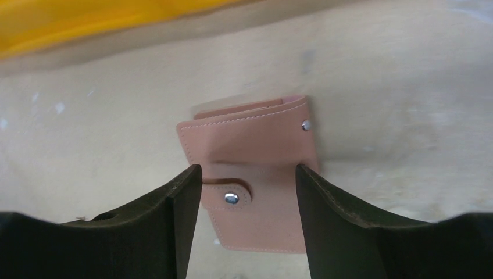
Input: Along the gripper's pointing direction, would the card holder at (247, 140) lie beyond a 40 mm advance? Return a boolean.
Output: false
